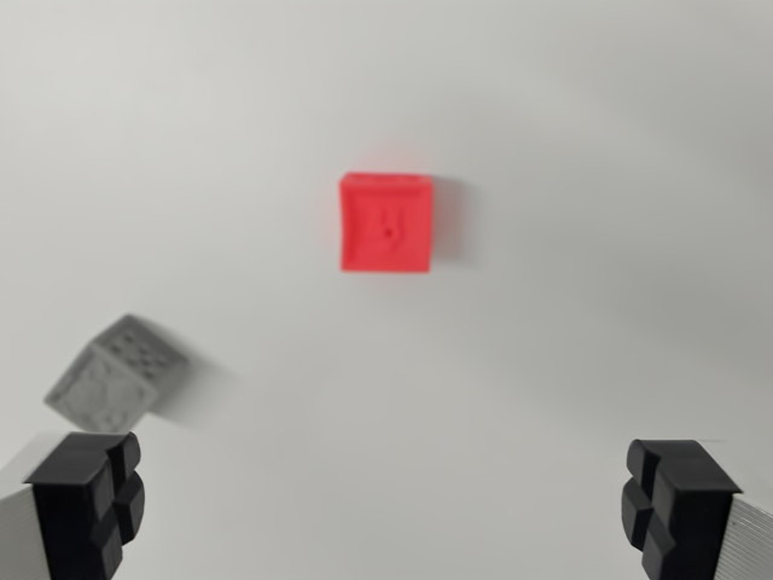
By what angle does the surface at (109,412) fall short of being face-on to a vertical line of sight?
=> ~4 degrees
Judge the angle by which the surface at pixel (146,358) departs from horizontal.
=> ~90 degrees
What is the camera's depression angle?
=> ~74 degrees
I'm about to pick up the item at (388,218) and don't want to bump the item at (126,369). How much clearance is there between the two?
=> ~141 mm
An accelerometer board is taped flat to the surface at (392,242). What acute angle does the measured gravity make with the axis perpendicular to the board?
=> ~11 degrees
